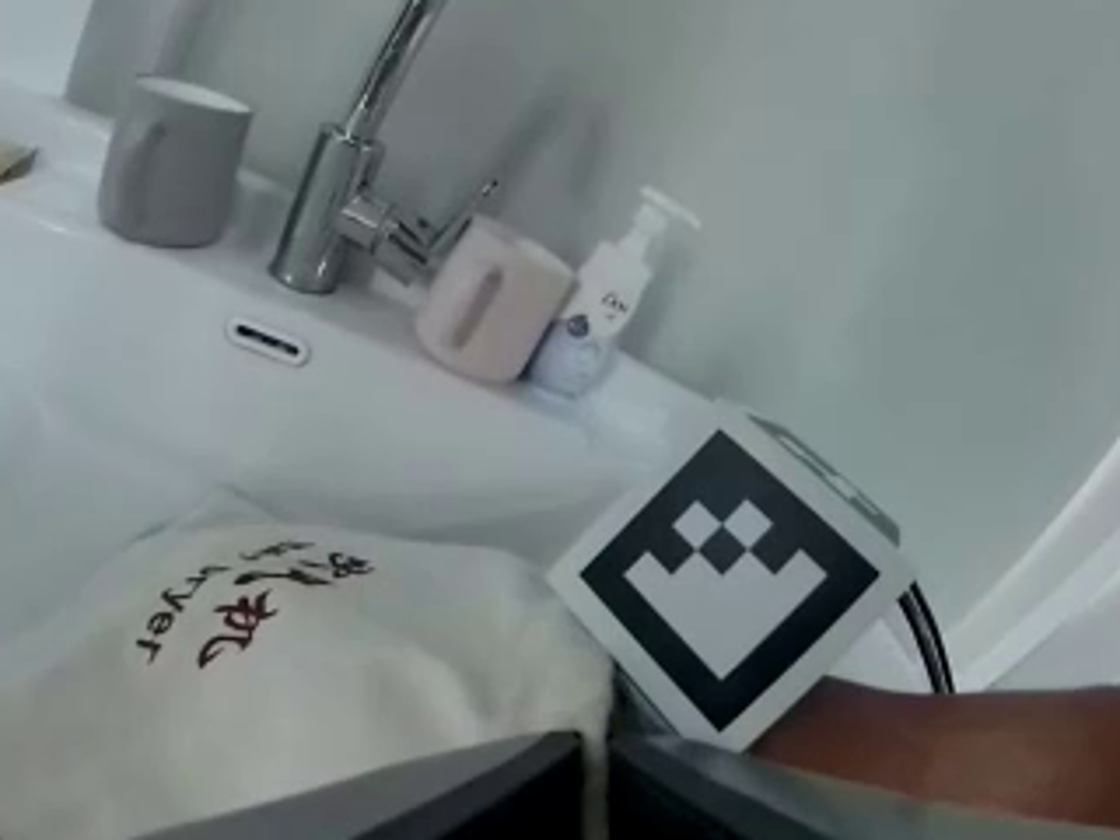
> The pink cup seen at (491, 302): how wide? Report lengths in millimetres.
Somewhere near 80 millimetres.
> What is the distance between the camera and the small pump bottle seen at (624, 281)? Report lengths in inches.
Looks like 14.4 inches.
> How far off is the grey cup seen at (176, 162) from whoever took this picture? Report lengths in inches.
It's 9.3 inches away.
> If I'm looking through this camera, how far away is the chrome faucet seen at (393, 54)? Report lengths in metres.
Roughly 0.254 metres from the viewpoint.
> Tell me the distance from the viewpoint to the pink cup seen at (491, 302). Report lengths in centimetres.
Around 31.9 centimetres.
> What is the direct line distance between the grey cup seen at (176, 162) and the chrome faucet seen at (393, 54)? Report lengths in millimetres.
That's roughly 143 millimetres.
